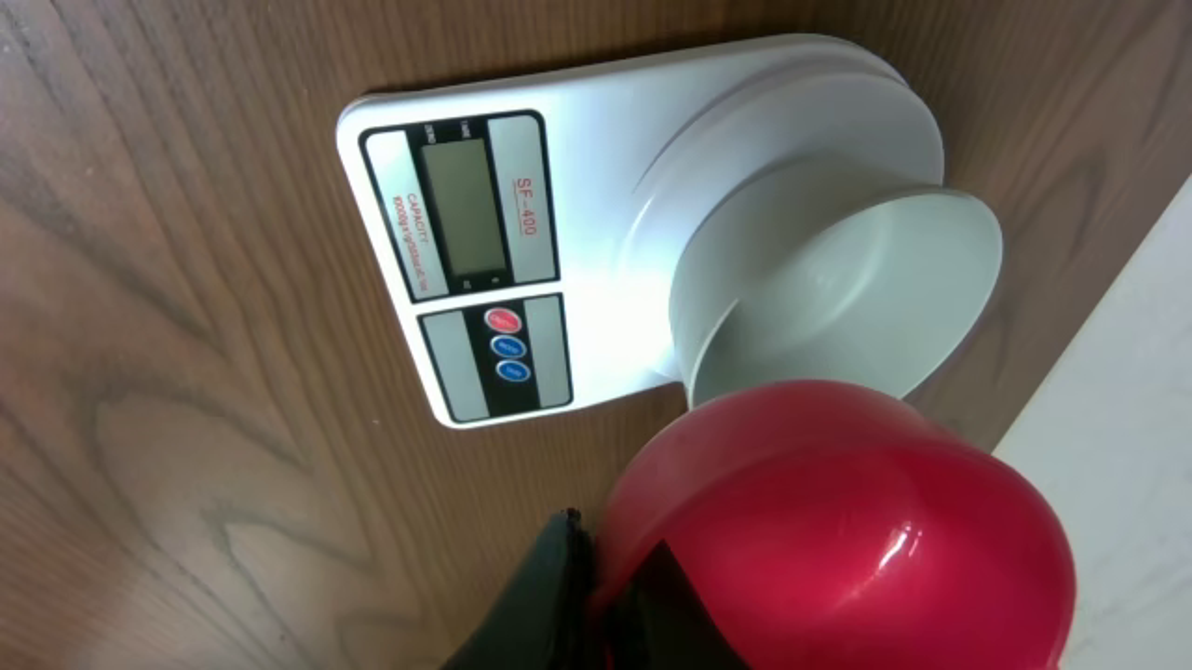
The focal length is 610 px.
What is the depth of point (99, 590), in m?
0.29
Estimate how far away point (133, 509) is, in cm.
26.4
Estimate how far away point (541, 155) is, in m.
0.19
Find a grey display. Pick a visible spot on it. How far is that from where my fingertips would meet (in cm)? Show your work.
Where the fingertips would meet: pixel (594, 550), depth ≈ 9.5 cm
Grey display: pixel (457, 159), depth ≈ 18.7 cm
Ahead = object depth - fingertip depth = 18.7 - 9.5 = 9.2 cm
Right of the fingertips ≈ -4.3 cm
Down from the fingertips ≈ -8.9 cm
Straight-line distance = √(ahead² + right² + down²) = √(9.2² + (-4.3)² + (-8.9)²) = 13.5 cm
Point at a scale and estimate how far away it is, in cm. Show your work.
Location: (660, 220)
Edges: (386, 282), (968, 196)
Apparent size = √((968 - 386)² + (282 - 196)²) = 588 px
Actual size ≈ 18.8 cm
Depth = focal length · actual size / apparent size = 610 · 18.8 / 588 = 19.5 cm
